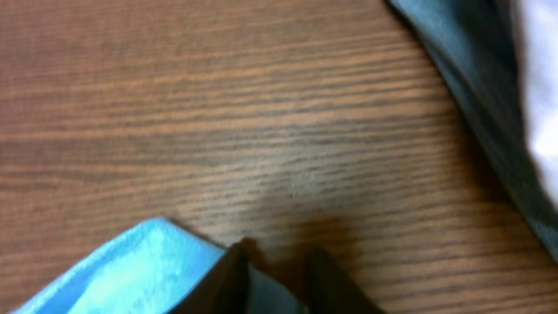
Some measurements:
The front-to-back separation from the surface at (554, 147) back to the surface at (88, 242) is 0.041 m.
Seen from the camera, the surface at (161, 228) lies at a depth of 0.101 m.
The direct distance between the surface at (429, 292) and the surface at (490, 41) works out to 0.090 m.
